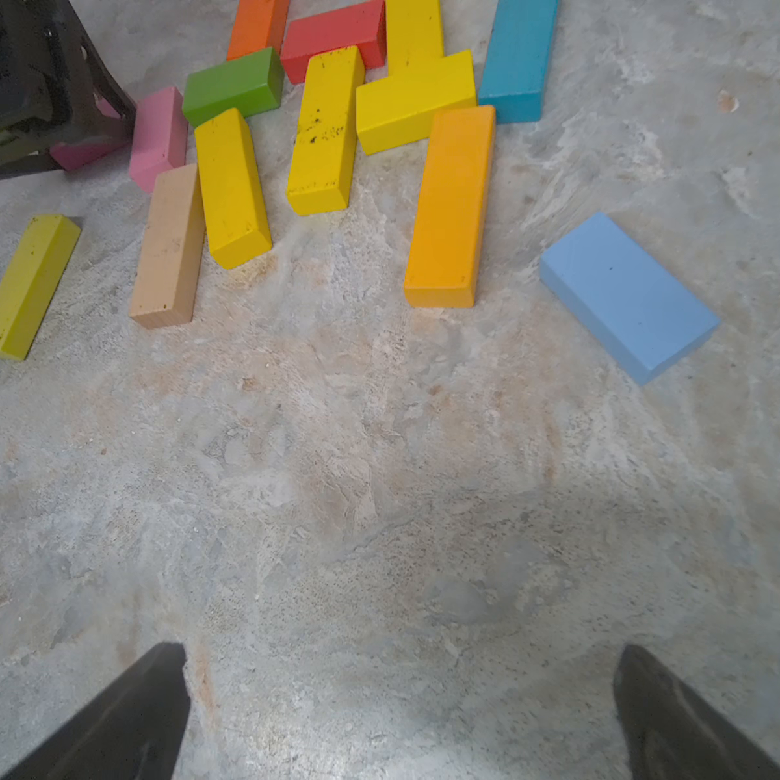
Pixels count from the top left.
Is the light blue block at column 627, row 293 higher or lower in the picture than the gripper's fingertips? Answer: The light blue block at column 627, row 293 is higher in the picture.
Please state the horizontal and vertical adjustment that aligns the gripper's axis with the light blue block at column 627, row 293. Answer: It's 0.084 m right and 0.052 m up in the gripper's frame.
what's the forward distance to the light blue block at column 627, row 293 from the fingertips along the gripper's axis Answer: Still 0.100 m.
